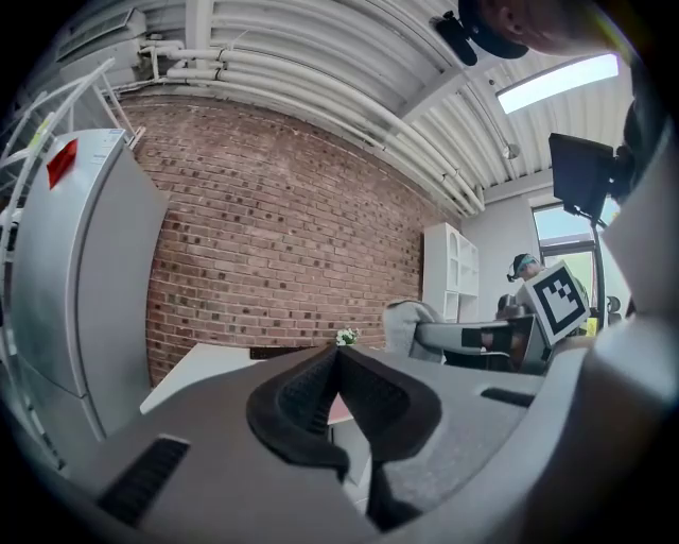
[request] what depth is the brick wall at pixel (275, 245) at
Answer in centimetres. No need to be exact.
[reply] 95 centimetres
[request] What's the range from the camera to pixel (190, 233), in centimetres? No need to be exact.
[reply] 71 centimetres
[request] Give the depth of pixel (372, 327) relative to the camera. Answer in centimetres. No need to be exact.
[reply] 126 centimetres
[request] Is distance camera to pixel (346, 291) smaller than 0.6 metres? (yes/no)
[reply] No
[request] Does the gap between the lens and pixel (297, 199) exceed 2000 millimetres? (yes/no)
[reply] No
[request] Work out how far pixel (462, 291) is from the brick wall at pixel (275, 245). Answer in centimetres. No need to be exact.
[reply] 186 centimetres
